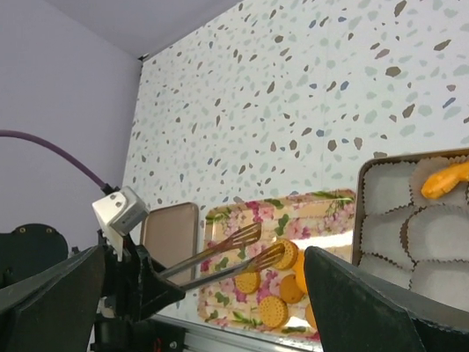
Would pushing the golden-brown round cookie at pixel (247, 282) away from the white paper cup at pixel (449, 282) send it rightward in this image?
no
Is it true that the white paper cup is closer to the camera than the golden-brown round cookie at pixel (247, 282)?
yes
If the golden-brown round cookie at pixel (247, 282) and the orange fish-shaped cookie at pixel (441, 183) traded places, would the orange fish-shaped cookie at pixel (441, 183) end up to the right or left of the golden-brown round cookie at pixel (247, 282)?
left
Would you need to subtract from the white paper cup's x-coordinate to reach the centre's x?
yes
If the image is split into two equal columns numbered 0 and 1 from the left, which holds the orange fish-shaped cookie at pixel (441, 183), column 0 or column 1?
column 1
